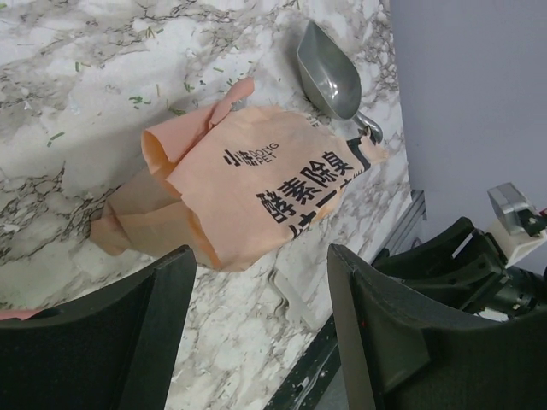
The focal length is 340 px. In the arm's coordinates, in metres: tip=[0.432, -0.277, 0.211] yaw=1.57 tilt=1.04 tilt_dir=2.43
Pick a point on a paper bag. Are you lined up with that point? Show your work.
Paper bag: pixel (234, 183)
Where the gripper would land if lowered vertically: (232, 243)
Offset right in the picture ≈ 0.021 m
Offset up in the picture ≈ 0.027 m
Picture right, in the arm's axes = (cos(yaw), sin(yaw)) = (cos(1.57), sin(1.57)) = (0.001, 1.000)
Picture up, in the arm's axes = (-sin(yaw), cos(yaw)) = (-1.000, 0.001)
Move = offset right * picture right + offset up * picture up = 0.021 * (0.001, 1.000) + 0.027 * (-1.000, 0.001) = (-0.027, 0.021) m
New position = tip + move = (0.432, -0.277) + (-0.027, 0.021) = (0.405, -0.256) m
Distance to move = sqrt((-0.027)^2 + 0.021^2) = 0.034 m
Lined up (within 0.02 m)? 0.034 >= 0.02, so no
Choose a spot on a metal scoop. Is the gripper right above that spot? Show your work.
Metal scoop: pixel (331, 80)
Where the gripper would land if lowered vertically: (232, 243)
Offset right in the picture ≈ 0.325 m
Offset up in the picture ≈ 0.147 m
Picture right, in the arm's axes = (cos(yaw), sin(yaw)) = (cos(1.57), sin(1.57)) = (0.001, 1.000)
Picture up, in the arm's axes = (-sin(yaw), cos(yaw)) = (-1.000, 0.001)
Move = offset right * picture right + offset up * picture up = 0.325 * (0.001, 1.000) + 0.147 * (-1.000, 0.001) = (-0.147, 0.325) m
New position = tip + move = (0.432, -0.277) + (-0.147, 0.325) = (0.285, 0.048) m
Distance to move = sqrt((-0.147)^2 + 0.325^2) = 0.357 m
Lined up (within 0.02 m)? 0.357 >= 0.02, so no
